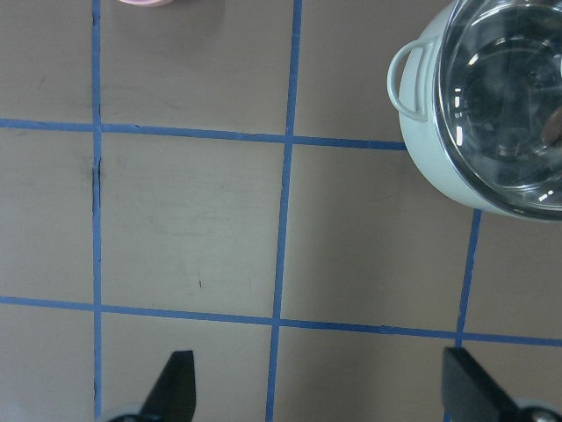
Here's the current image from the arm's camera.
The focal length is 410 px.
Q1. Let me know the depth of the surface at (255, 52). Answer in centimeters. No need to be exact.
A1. It's about 49 centimeters away.

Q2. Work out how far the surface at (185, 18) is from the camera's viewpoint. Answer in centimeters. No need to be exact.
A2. Depth: 48 centimeters.

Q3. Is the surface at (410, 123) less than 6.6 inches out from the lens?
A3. no

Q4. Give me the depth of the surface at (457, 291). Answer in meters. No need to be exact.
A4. Around 0.52 meters.

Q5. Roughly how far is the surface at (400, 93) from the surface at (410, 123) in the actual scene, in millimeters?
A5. About 40 millimeters apart.

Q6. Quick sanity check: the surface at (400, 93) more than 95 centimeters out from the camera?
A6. no

